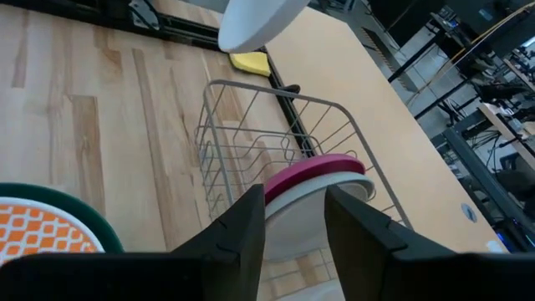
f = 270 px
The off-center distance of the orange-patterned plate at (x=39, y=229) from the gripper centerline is 26.2 centimeters left.
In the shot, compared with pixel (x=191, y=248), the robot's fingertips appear higher.
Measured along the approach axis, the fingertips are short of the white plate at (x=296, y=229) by 23.6 centimeters.
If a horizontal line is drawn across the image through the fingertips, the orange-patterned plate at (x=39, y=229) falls below it.
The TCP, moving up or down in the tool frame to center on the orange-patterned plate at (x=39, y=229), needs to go 12.5 centimeters down.
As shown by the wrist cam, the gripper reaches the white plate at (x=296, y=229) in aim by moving down.
